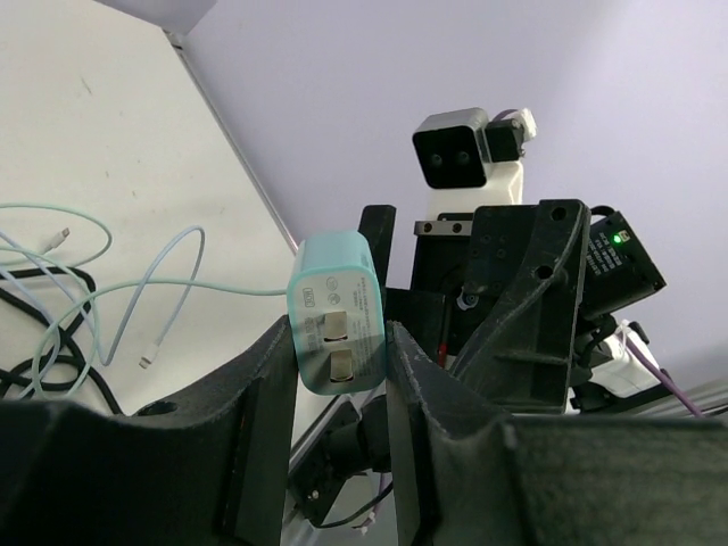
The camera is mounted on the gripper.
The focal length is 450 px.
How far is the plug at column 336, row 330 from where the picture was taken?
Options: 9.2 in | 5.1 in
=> 5.1 in
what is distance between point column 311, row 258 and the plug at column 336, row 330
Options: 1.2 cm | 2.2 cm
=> 2.2 cm
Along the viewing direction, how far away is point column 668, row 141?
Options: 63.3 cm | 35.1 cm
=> 63.3 cm
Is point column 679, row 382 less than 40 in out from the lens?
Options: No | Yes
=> Yes
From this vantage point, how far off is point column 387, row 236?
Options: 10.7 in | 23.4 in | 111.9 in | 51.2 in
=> 10.7 in
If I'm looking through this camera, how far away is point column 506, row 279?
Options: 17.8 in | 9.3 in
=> 9.3 in
